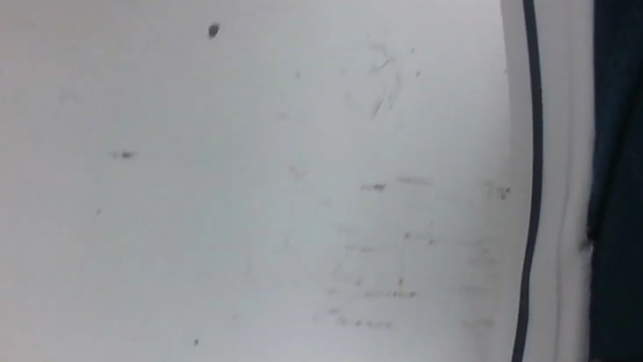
Measured from the camera, the spot at pixel (314, 136) is ten inches away.
The spot at pixel (72, 32) lies at roughly ten inches from the camera.
The segment joining the spot at pixel (399, 338) and the spot at pixel (303, 186) has a length of two inches.
By my estimate, the spot at pixel (154, 265) is ten inches from the camera.
The camera sees the spot at pixel (303, 186) at a depth of ten inches.
The range from the camera to the spot at pixel (399, 338) is ten inches.
The z-distance from the camera to the spot at pixel (191, 271) is ten inches.
